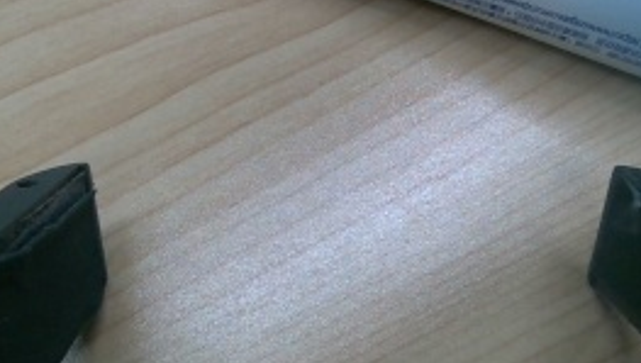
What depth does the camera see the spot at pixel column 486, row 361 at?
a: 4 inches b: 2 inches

a

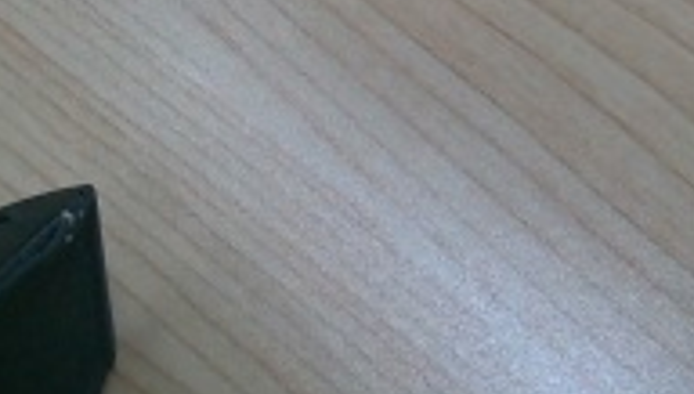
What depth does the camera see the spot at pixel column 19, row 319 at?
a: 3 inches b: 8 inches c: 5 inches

a

